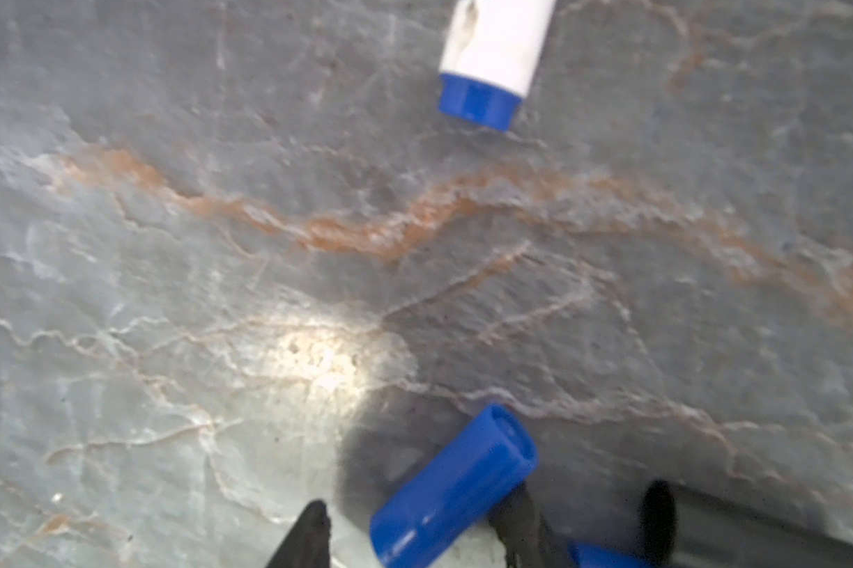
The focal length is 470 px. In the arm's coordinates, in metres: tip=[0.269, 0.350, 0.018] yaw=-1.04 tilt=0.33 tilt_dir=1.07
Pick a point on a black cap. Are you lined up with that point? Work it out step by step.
Black cap: pixel (757, 552)
Going straight down, the gripper lands at: (414, 527)
Error right in the image ≈ 0.059 m
Error up in the image ≈ 0.007 m (measured in the arm's xy plane; from this camera angle, the point appears below the landing spot)
Image right, in the arm's axes = (cos(yaw), sin(yaw)) = (cos(-1.04), sin(-1.04)) = (0.506, -0.862)
Image up, in the arm's axes = (-sin(yaw), cos(yaw)) = (0.862, 0.506)
Move = error right × image right + error up × image up = 0.059 × (0.506, -0.862) + 0.007 × (0.862, 0.506) = (0.036, -0.047) m
Target = tip + move = (0.269, 0.350) + (0.036, -0.047) = (0.305, 0.303) m
Distance to move = √(0.036² + (-0.047)²) = 0.059 m
Lined up (within 0.02 m)? 0.059 ≥ 0.02, so no
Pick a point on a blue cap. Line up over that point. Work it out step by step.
Blue cap: pixel (454, 493)
Going straight down, the gripper lands at: (414, 527)
Error right in the image ≈ 0.008 m
Error up in the image ≈ 0.010 m
Image right, in the arm's axes = (cos(yaw), sin(yaw)) = (cos(-1.04), sin(-1.04)) = (0.506, -0.862)
Image up, in the arm's axes = (-sin(yaw), cos(yaw)) = (0.862, 0.506)
Move = error right × image right + error up × image up = 0.008 × (0.506, -0.862) + 0.010 × (0.862, 0.506) = (0.013, -0.002) m
Target = tip + move = (0.269, 0.350) + (0.013, -0.002) = (0.282, 0.348) m
Distance to move = √(0.013² + (-0.002)²) = 0.013 m
Lined up before moving (within 0.02 m)? 0.013 < 0.02, so yes
